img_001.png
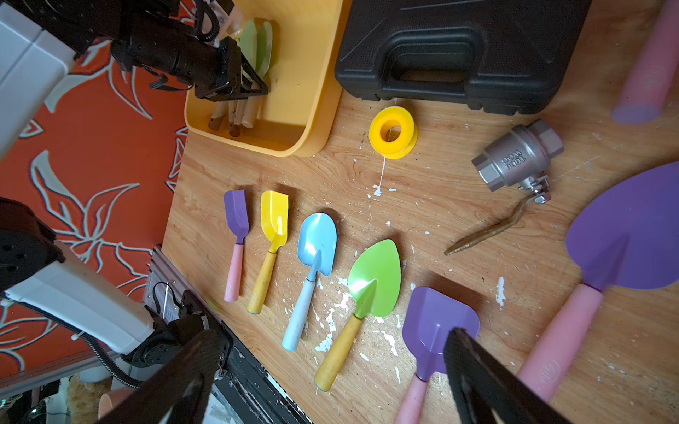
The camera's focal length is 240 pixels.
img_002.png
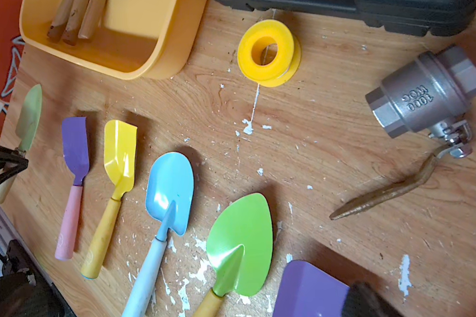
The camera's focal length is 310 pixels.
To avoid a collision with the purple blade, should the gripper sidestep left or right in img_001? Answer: right
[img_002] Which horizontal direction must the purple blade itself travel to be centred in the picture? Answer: right
